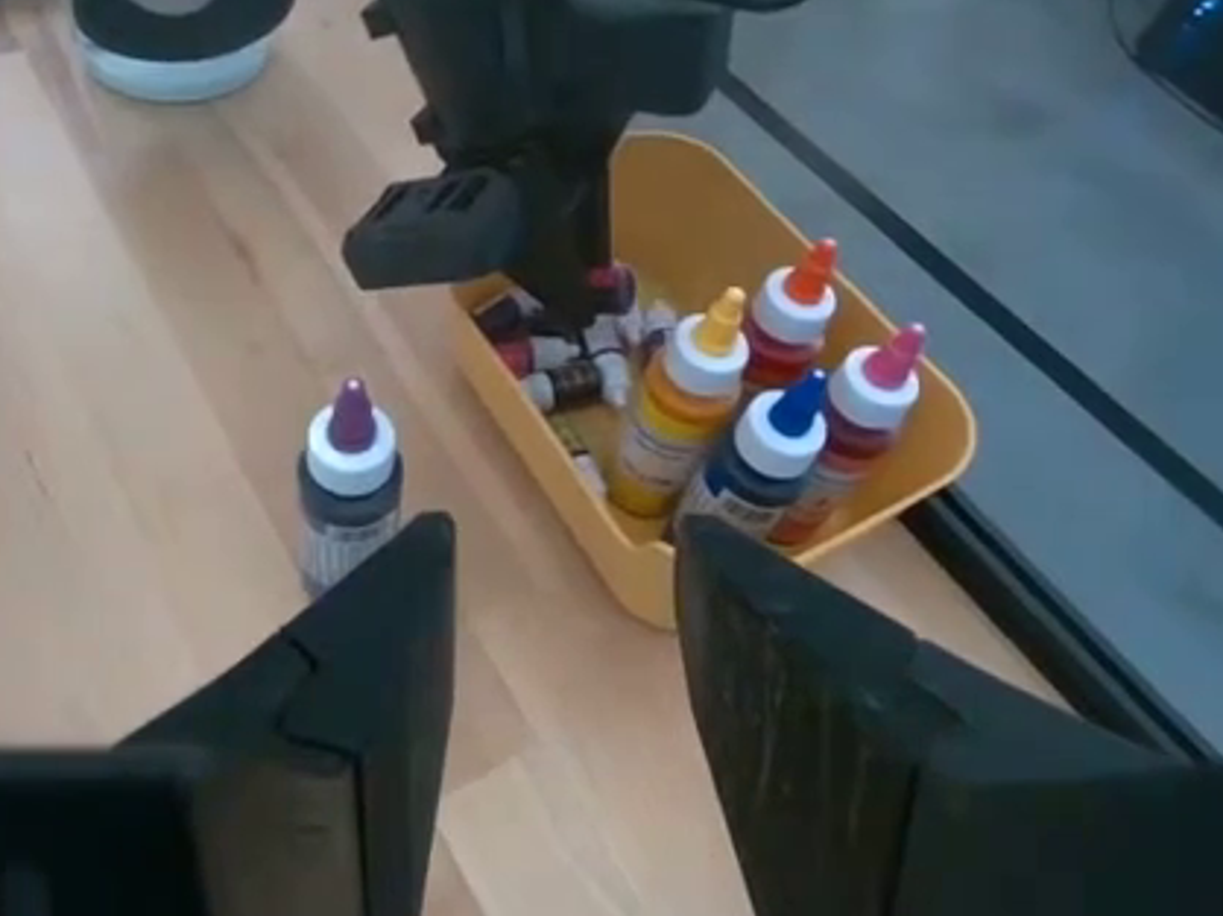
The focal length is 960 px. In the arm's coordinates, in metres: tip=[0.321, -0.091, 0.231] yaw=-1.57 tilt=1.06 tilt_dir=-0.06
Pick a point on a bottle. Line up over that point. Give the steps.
Bottle: pixel (691, 381)
Spot straight below the gripper: below the picture
Error right in the picture ≈ 0.082 m
Error up in the picture ≈ 0.168 m
Picture right, in the arm's axes = (cos(yaw), sin(yaw)) = (cos(-1.57), sin(-1.57)) = (0.001, -1.000)
Picture up, in the arm's axes = (-sin(yaw), cos(yaw)) = (1.000, 0.001)
Move = error right × picture right + error up × picture up = 0.082 × (0.001, -1.000) + 0.168 × (1.000, 0.001) = (0.168, -0.082) m
New position = tip + move = (0.321, -0.091) + (0.168, -0.082) = (0.489, -0.173) m
Length of the move = √(0.168² + (-0.082)²) = 0.187 m
Lined up to begin with (within 0.02 m)? 0.187 ≥ 0.02, so no
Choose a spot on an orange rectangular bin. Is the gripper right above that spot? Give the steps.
Orange rectangular bin: pixel (703, 238)
Spot straight below the gripper: below the picture
Error right in the picture ≈ 0.116 m
Error up in the picture ≈ 0.293 m
Picture right, in the arm's axes = (cos(yaw), sin(yaw)) = (cos(-1.57), sin(-1.57)) = (0.001, -1.000)
Picture up, in the arm's axes = (-sin(yaw), cos(yaw)) = (1.000, 0.001)
Move = error right × picture right + error up × picture up = 0.116 × (0.001, -1.000) + 0.293 × (1.000, 0.001) = (0.293, -0.116) m
New position = tip + move = (0.321, -0.091) + (0.293, -0.116) = (0.614, -0.207) m
Length of the move = √(0.293² + (-0.116)²) = 0.315 m
Lined up (within 0.02 m)? 0.315 ≥ 0.02, so no
